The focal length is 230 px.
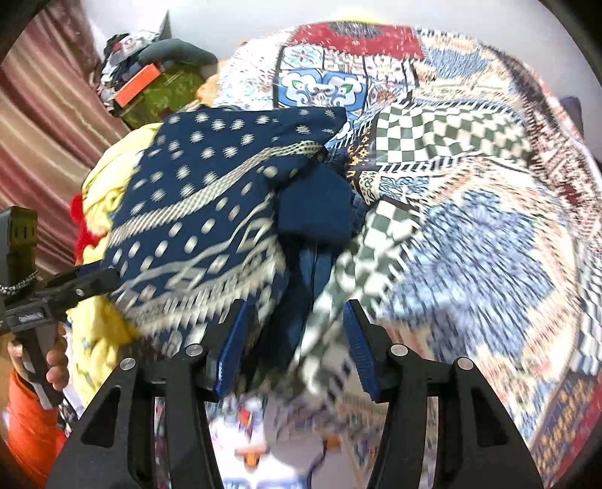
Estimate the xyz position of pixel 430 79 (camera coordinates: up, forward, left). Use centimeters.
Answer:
(22.4, 20.0, -17.8)

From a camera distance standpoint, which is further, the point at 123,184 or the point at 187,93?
the point at 187,93

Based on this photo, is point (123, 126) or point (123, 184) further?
point (123, 126)

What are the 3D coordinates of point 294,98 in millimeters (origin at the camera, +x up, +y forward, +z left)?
(179, 230, -1)

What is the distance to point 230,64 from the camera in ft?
0.807

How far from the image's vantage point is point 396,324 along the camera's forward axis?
10.5cm

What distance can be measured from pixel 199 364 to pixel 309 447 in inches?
2.83

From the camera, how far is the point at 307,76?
8.68 inches

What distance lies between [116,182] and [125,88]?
1.066 metres

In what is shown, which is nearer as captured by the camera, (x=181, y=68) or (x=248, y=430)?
(x=248, y=430)

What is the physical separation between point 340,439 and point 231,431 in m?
0.063

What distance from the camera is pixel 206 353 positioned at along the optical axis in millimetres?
69

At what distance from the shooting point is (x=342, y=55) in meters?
0.216

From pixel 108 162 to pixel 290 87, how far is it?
286 mm

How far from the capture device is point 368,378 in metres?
0.065

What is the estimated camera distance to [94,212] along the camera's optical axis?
0.660 ft

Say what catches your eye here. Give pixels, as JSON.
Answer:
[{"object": "orange sleeve", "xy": [30, 424]}]

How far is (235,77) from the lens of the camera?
237 millimetres
